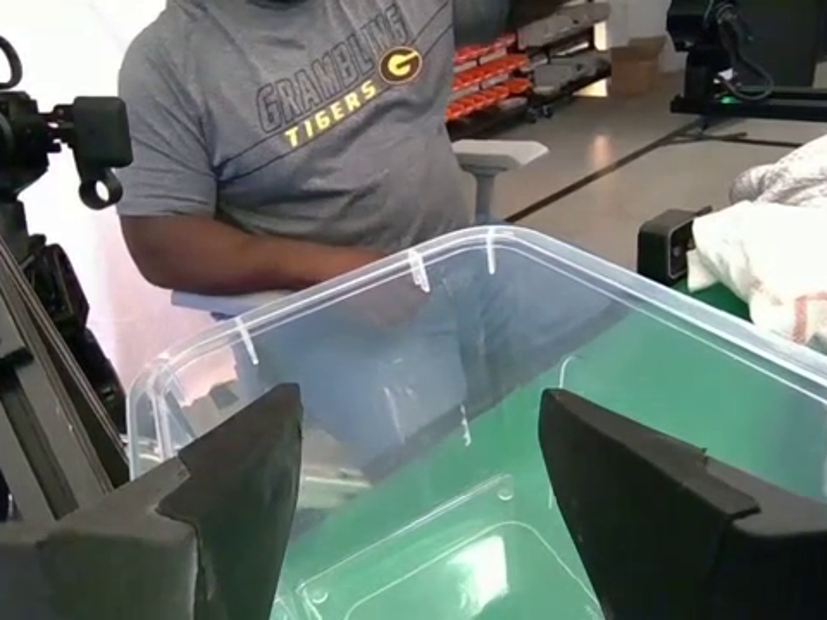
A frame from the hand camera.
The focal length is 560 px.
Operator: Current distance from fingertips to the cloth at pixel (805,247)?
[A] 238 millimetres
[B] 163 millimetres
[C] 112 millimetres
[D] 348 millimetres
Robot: D
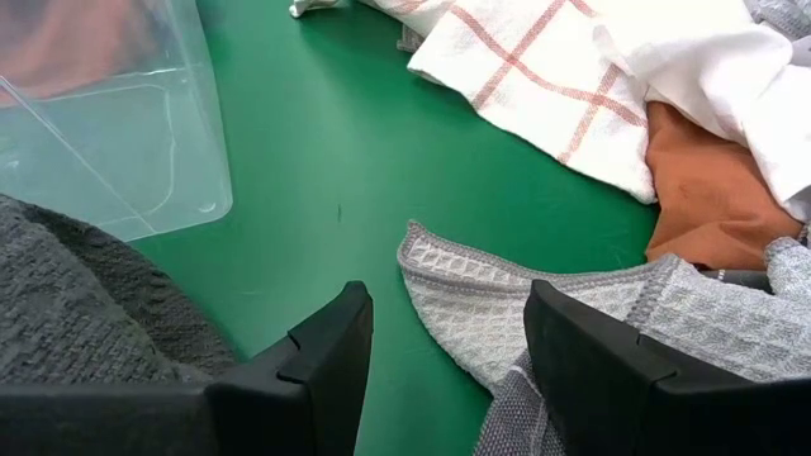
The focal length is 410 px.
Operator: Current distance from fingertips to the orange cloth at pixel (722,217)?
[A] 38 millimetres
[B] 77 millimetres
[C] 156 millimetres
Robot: C
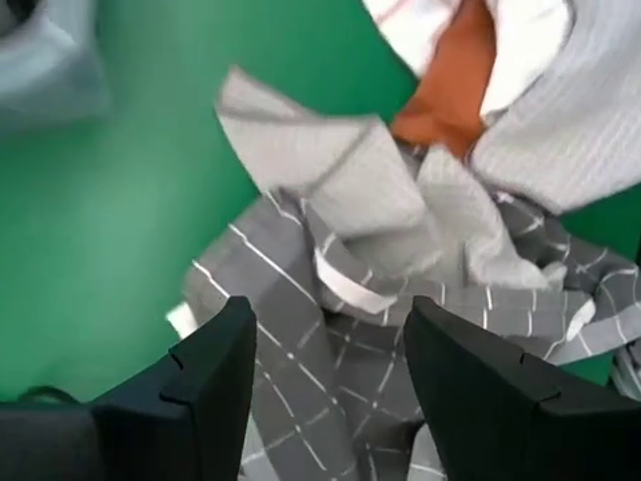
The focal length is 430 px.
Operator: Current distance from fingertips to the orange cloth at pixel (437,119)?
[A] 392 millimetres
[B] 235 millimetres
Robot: B
